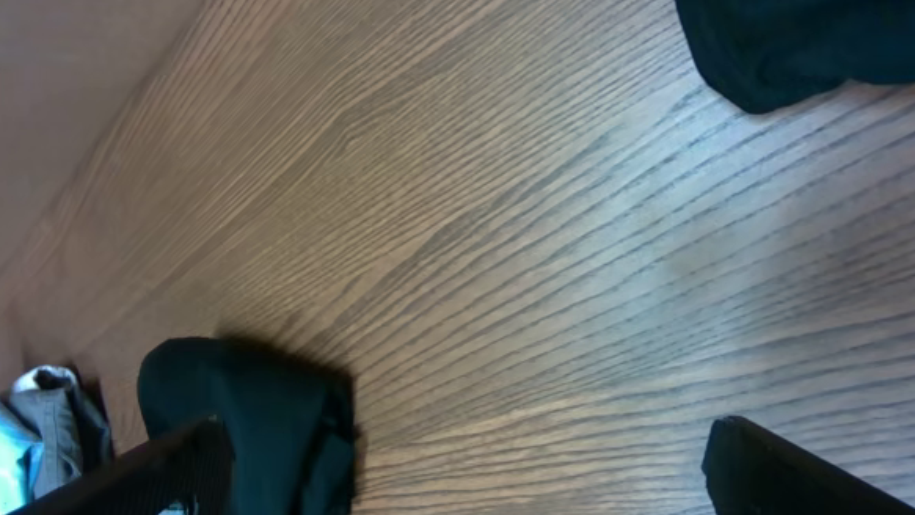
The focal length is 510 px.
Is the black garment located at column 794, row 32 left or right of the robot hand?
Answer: Right
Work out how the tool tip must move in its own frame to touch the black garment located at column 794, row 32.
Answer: 0.121 m to the right, then 0.069 m up, then 0.135 m forward
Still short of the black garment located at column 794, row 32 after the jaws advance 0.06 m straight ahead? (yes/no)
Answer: Yes
